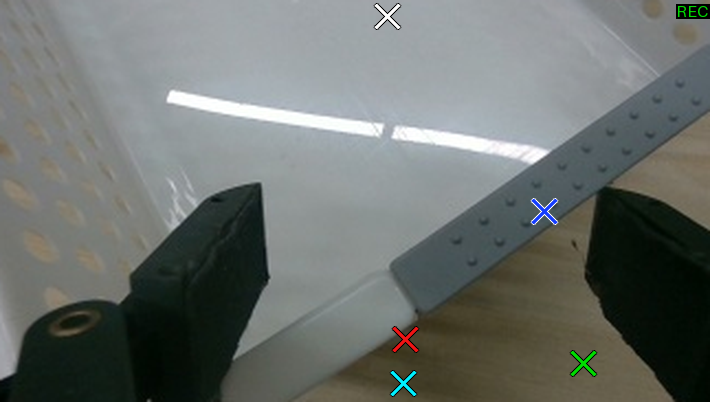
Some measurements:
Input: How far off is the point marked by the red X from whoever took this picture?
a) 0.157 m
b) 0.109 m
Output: a) 0.157 m
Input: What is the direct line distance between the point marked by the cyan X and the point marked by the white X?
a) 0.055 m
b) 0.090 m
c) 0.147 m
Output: c) 0.147 m
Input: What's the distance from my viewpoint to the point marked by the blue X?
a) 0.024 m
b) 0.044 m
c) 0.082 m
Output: c) 0.082 m
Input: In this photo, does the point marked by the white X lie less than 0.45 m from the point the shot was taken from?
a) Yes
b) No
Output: a) Yes
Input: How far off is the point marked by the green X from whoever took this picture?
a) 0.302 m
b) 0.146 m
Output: b) 0.146 m
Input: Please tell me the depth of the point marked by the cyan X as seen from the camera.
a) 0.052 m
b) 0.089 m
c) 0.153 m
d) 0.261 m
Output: c) 0.153 m
